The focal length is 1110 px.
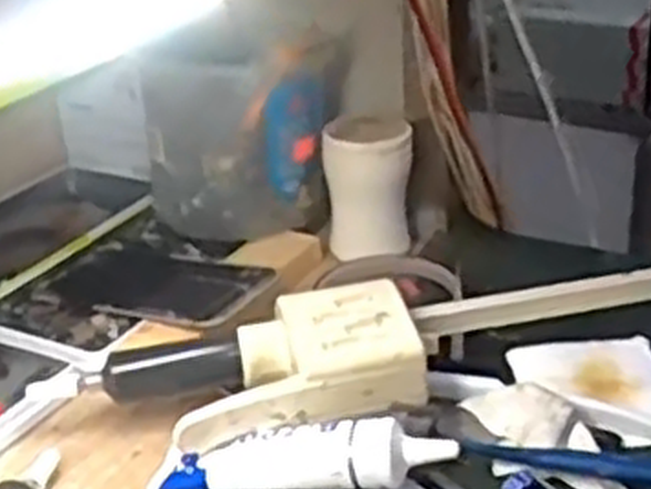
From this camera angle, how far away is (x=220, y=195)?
2.255 ft

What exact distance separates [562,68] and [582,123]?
7.1cm

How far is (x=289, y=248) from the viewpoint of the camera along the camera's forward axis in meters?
0.699

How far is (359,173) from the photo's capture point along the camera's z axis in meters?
0.676

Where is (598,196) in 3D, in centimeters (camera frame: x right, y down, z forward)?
(34.2, -5.9, 137.3)

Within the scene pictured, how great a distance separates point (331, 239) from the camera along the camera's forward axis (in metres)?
0.709

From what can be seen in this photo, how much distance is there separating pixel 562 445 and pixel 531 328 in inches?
3.89

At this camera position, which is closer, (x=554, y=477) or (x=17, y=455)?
(x=554, y=477)

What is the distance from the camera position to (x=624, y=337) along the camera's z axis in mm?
589

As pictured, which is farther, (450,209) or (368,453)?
(450,209)

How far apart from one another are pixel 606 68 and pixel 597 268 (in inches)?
26.50

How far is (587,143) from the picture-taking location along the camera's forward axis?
52.81 inches

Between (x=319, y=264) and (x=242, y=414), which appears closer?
(x=242, y=414)

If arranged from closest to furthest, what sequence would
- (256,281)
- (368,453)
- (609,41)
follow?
(368,453) < (256,281) < (609,41)

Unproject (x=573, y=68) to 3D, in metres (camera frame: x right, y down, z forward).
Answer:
(0.300, -0.212, 1.321)

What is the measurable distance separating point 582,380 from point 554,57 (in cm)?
84.6

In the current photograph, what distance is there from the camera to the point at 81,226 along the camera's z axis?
2.458 feet

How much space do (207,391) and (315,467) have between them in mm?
92

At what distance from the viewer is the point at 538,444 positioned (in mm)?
509

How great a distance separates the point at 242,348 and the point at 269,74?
189mm

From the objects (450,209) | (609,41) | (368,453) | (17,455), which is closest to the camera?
(368,453)

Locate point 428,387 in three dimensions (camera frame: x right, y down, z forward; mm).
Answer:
(51, 70, 551)

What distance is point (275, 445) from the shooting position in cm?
50.1
